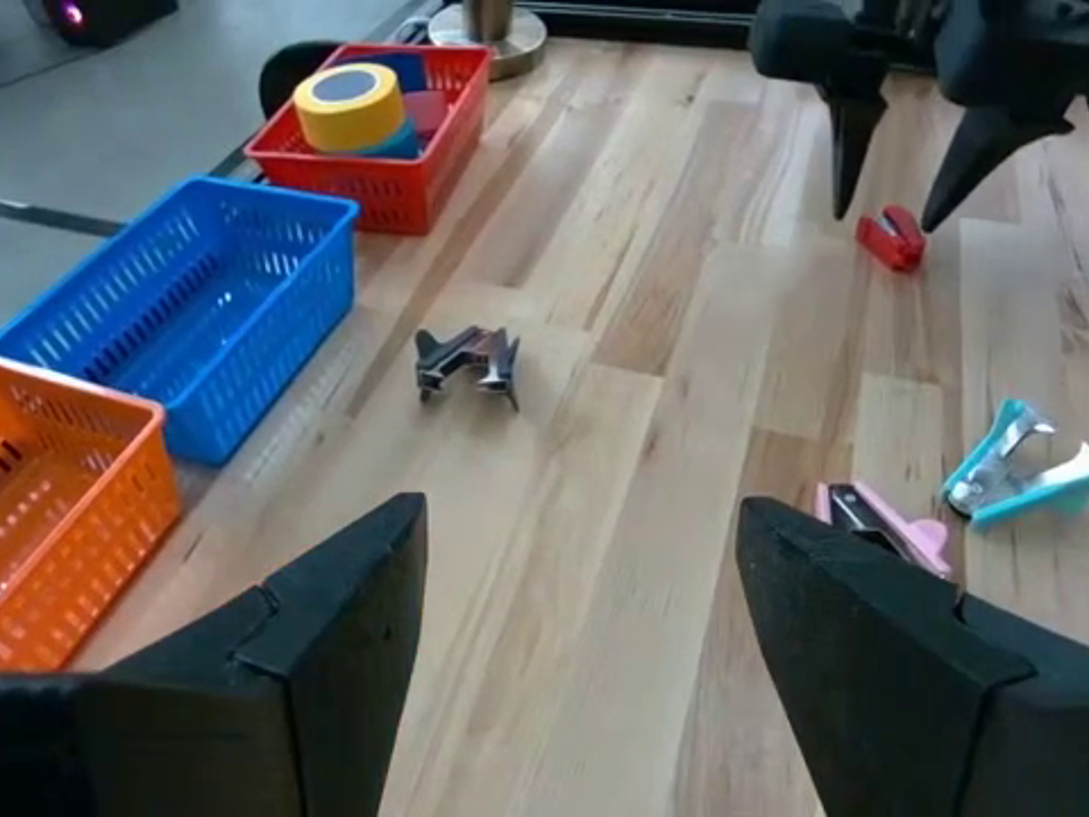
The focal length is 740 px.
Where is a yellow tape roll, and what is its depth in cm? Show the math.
Position in the image: (345, 98)
Opposite edges: (300, 120), (399, 95)
Apparent span = √((399 - 300)² + (120 - 95)²) = 102 px
Actual span ≈ 5.8 cm
Distance from the camera = focal length · actual span / apparent span = 740 · 5.8 / 102 = 42.1 cm
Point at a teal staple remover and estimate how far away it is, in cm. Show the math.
Position in the image: (992, 489)
Opposite edges: (977, 445), (1069, 512)
Apparent span = √((1069 - 977)² + (512 - 445)²) = 114 px
Actual span ≈ 4.5 cm
Distance from the camera = focal length · actual span / apparent span = 740 · 4.5 / 114 = 29.2 cm
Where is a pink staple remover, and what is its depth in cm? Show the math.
Position in the image: (849, 502)
Opposite edges: (818, 490), (943, 550)
Apparent span = √((943 - 818)² + (550 - 490)²) = 139 px
Actual span ≈ 5.0 cm
Distance from the camera = focal length · actual span / apparent span = 740 · 5.0 / 139 = 26.6 cm
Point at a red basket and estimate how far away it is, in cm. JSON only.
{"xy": [402, 189], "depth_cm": 42.1}
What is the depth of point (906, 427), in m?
0.326
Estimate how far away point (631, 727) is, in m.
0.251
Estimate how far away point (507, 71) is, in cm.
58.0
